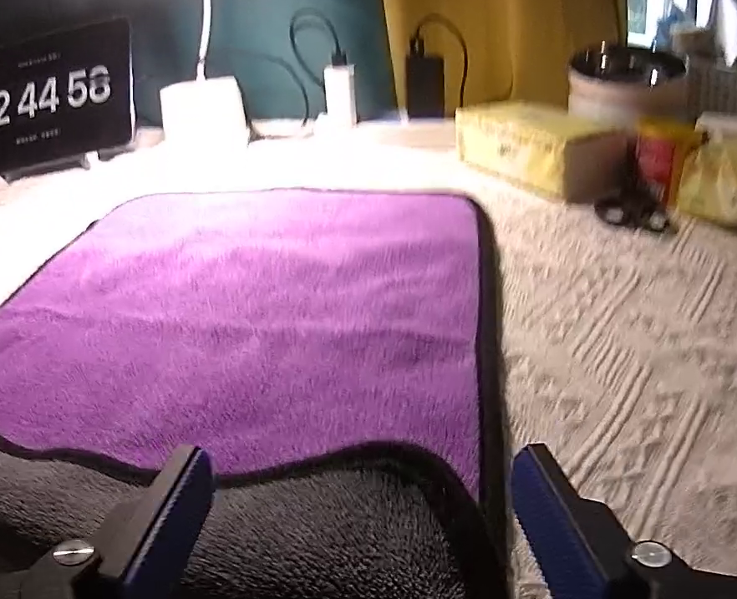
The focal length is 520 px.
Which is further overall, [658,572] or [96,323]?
[96,323]

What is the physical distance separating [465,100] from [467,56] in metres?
0.051

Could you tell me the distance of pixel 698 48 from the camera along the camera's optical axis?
1.276ft

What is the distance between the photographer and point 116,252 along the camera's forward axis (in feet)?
1.047

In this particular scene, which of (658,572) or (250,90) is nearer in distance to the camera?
(658,572)

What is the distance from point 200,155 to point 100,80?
18.2cm

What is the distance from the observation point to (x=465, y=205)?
358 mm

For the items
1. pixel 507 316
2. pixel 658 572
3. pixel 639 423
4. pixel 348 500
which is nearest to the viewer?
pixel 658 572

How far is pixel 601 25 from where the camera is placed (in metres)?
0.456

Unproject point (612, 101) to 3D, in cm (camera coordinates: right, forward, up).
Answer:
(20.9, 38.3, 17.0)

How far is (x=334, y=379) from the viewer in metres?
0.209

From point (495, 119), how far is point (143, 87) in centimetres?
43.7

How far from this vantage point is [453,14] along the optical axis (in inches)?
19.37

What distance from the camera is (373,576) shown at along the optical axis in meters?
0.114

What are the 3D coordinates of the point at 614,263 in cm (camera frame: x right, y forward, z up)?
(14.9, 28.7, 2.2)

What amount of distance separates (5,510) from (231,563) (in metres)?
0.082

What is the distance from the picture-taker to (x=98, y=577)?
64mm

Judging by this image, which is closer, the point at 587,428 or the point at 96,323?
the point at 587,428

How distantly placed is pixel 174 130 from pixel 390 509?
0.513 meters

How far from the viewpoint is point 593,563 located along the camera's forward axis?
6.9 centimetres

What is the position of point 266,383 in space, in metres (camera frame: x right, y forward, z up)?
(-0.042, 0.207, -0.034)

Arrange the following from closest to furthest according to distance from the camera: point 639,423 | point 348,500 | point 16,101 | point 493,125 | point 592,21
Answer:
point 348,500 < point 639,423 < point 493,125 < point 592,21 < point 16,101
